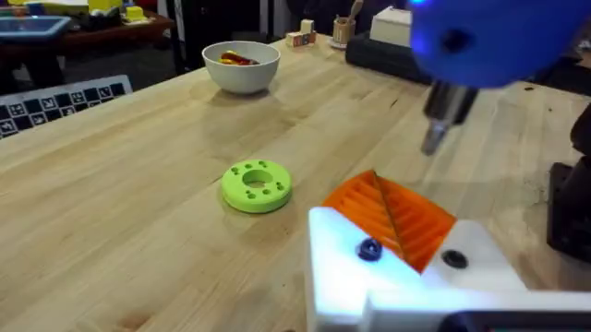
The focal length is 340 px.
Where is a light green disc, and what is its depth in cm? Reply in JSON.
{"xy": [255, 180], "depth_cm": 44.2}
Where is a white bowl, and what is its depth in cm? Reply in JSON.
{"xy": [238, 78], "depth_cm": 61.4}
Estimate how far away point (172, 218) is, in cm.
39.1
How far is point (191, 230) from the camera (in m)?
0.377
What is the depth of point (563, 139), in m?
0.598
